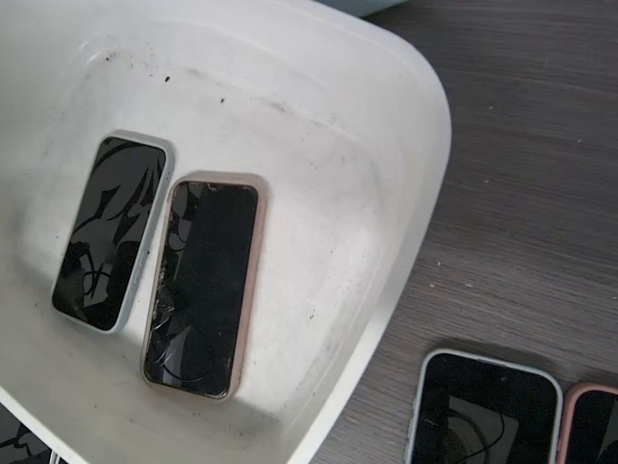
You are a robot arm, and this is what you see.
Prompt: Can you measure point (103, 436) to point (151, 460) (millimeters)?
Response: About 34 millimeters

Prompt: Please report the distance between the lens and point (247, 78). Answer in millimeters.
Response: About 305 millimeters

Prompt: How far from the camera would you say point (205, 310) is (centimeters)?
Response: About 27.5 centimeters

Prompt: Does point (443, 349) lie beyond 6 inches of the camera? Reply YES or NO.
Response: YES

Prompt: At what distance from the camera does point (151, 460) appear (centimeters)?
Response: About 22.5 centimeters

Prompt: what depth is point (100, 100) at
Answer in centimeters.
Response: About 33.5 centimeters

